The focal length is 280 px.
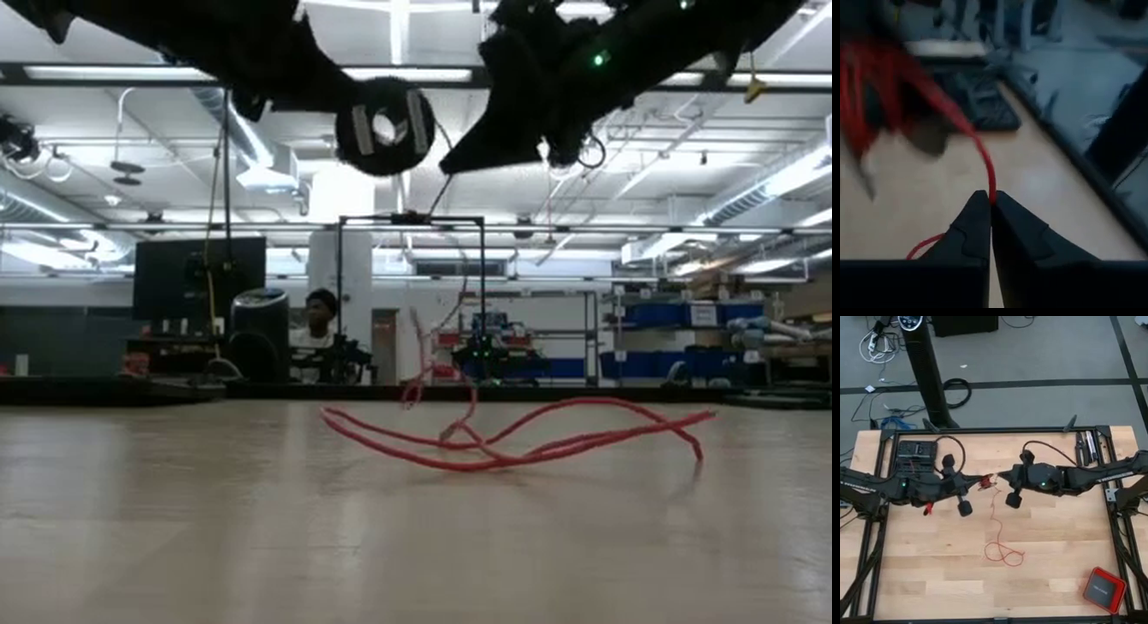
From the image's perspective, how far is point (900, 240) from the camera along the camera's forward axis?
0.947ft

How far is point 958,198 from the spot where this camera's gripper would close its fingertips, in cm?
25.0

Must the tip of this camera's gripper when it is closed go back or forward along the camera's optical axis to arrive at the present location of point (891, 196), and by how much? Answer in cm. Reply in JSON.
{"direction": "forward", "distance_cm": 21.5}

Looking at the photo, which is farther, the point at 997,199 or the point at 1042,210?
the point at 1042,210

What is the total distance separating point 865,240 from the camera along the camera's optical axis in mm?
277

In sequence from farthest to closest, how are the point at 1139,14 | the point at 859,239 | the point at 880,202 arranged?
the point at 1139,14 → the point at 880,202 → the point at 859,239

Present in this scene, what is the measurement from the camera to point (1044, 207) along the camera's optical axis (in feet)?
1.26

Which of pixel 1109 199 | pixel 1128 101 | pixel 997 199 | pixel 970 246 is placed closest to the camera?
pixel 970 246

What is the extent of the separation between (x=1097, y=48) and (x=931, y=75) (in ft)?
12.17

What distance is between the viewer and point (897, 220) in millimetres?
305

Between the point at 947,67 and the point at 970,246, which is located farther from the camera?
the point at 947,67

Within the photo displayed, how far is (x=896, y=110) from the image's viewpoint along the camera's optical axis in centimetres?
11.3

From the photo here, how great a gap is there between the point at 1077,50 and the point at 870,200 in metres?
3.66

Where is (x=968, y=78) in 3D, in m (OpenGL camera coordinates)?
(-0.051, 0.149, -0.546)

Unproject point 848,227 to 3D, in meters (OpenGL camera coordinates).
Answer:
(-0.156, -0.078, -0.281)

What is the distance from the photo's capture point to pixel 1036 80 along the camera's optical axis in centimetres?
248.5

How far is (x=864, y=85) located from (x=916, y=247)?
0.23 metres

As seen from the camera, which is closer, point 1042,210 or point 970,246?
point 970,246

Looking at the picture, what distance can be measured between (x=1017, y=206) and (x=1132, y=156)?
37.69 inches

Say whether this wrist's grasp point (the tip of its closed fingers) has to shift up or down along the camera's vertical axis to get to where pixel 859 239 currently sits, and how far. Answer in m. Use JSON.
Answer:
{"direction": "down", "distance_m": 0.070}

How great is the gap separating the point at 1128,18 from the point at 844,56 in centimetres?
639.8

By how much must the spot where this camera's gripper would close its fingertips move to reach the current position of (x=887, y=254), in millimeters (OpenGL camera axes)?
(-108, -84, -164)

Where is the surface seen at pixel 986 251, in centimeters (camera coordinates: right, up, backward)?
(-0.2, -2.2, -6.2)

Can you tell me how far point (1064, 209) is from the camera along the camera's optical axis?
39.3cm

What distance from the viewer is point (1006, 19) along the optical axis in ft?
6.24

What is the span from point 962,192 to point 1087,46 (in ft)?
12.54

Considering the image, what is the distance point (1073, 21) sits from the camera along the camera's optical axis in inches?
175.86
